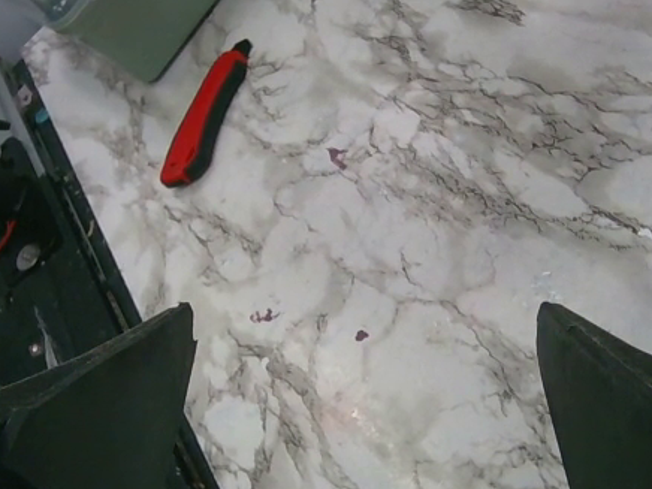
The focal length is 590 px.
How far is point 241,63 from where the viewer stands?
55.1cm

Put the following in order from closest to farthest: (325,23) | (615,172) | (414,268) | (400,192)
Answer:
(615,172), (414,268), (400,192), (325,23)

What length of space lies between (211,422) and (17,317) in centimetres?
26.3

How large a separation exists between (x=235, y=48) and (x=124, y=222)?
0.192 metres

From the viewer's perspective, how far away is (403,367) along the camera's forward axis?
36.8 cm

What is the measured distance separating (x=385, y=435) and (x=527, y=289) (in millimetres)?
125

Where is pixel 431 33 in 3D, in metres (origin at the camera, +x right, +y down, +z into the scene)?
(0.085, -0.169, 0.462)

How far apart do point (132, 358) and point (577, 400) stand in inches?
3.48

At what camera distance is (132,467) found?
117mm

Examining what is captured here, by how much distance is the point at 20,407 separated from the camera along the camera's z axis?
91 millimetres

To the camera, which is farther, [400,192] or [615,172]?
[400,192]

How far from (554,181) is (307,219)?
18.4cm

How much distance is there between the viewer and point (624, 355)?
99 millimetres

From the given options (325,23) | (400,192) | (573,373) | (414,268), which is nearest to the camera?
(573,373)

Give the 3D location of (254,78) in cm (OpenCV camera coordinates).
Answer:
(-6.4, -15.2, 54.6)

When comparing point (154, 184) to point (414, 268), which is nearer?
point (414, 268)

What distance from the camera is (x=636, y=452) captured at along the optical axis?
8.4 cm

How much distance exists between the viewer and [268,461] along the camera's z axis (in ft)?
1.280

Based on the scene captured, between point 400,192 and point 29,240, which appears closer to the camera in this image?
point 400,192

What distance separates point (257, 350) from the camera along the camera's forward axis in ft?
1.406

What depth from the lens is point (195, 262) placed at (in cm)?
49.4

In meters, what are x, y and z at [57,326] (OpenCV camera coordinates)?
(-0.237, 0.073, 0.545)

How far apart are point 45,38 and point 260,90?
0.403m
